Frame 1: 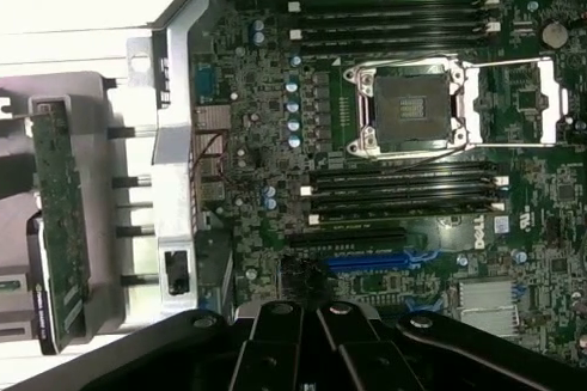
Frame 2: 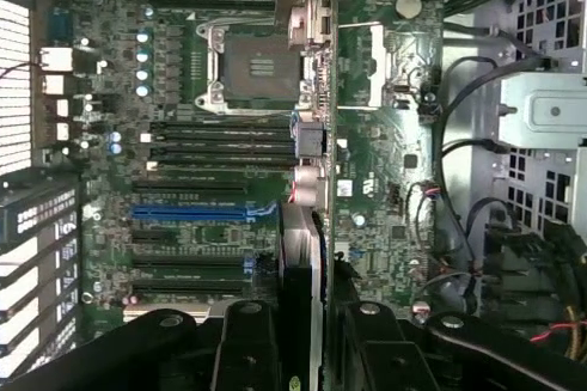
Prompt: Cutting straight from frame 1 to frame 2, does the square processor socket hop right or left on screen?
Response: left

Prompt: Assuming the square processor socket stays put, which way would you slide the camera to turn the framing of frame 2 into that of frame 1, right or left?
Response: left

